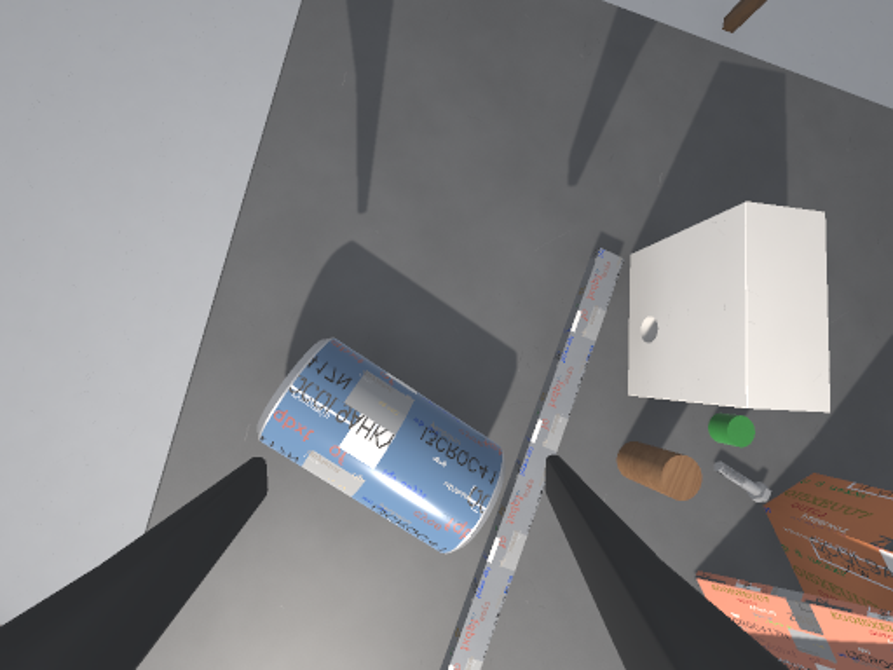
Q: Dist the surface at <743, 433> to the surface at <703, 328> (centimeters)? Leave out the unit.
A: 11.2
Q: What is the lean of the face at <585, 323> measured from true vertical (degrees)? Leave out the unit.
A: 89
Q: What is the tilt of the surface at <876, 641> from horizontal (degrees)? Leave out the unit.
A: 65
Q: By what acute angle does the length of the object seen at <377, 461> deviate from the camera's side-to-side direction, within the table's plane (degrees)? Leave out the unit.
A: 33
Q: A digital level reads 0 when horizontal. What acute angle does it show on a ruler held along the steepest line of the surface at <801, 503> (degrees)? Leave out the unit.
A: 90
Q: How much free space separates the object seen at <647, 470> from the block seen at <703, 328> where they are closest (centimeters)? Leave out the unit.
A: 3.2
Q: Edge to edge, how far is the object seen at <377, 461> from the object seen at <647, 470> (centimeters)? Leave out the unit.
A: 9.3
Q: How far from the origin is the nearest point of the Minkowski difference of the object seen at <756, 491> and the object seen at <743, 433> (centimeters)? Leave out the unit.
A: 1.3
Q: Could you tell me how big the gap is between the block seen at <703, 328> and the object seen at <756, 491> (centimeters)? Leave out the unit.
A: 4.8
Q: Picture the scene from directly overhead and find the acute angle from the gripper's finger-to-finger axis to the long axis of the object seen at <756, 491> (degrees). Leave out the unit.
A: 32
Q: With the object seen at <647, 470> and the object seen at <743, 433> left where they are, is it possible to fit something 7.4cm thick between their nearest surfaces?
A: no
